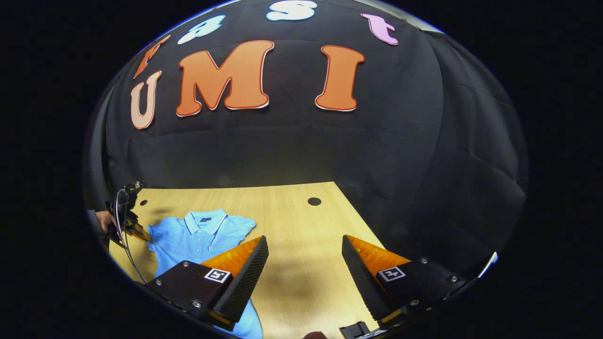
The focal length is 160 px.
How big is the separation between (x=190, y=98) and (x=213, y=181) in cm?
40.7

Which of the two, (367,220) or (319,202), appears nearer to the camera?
(319,202)

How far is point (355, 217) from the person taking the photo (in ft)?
1.496

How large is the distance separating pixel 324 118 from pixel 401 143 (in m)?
0.334

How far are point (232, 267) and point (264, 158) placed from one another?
50.8 centimetres

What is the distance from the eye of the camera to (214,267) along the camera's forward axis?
0.075 metres

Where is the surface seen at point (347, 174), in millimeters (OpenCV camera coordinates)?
(203, 6, 665)

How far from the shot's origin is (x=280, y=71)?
0.376 meters

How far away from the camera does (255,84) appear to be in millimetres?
388

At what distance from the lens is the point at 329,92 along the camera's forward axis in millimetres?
440

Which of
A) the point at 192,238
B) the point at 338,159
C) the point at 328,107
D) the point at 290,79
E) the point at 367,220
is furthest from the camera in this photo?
the point at 367,220

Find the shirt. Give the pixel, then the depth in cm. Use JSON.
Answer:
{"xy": [198, 238], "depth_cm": 32.9}

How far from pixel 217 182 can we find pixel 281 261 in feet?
1.522

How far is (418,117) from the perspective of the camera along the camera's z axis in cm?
43.7

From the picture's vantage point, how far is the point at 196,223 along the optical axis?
1.232 feet

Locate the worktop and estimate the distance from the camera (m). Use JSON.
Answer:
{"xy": [292, 221], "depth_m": 0.447}

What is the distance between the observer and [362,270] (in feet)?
0.256

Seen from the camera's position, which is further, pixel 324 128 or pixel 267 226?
pixel 324 128

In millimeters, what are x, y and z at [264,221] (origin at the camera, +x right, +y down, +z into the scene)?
(-117, 172, 440)
